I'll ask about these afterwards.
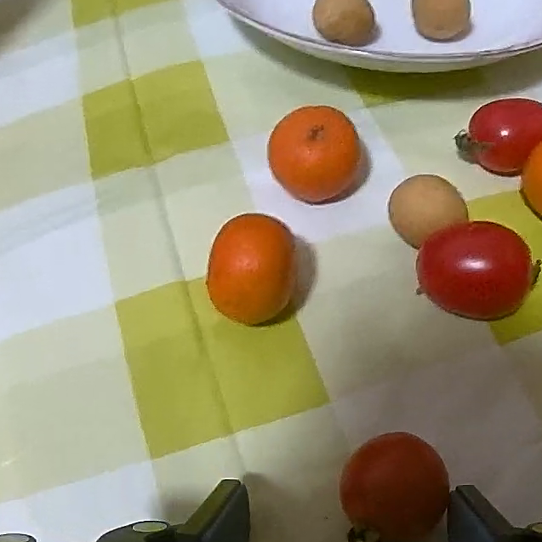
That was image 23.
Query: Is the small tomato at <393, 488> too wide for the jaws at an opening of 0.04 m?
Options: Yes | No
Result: No
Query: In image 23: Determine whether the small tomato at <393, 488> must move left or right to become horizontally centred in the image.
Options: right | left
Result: left
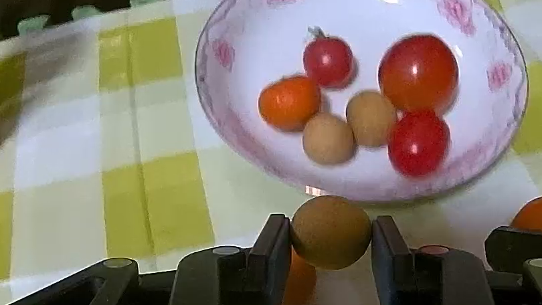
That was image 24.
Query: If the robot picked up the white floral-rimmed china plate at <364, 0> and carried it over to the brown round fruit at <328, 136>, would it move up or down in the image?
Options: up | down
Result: down
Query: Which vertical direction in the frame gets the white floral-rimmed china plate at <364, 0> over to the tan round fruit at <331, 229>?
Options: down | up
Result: down
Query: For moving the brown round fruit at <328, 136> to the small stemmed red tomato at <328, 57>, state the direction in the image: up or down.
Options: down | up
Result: up
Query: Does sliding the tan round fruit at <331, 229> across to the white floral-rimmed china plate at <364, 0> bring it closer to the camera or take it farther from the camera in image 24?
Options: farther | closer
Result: farther
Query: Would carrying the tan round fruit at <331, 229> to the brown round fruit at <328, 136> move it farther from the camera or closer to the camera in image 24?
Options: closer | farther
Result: farther
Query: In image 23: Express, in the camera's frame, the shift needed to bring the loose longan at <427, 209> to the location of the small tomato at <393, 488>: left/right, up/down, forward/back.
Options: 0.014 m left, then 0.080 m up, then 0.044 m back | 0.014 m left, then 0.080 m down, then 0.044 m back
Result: 0.014 m left, then 0.080 m down, then 0.044 m back
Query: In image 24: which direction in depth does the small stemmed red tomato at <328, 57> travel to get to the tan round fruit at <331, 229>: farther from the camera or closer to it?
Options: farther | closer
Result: closer
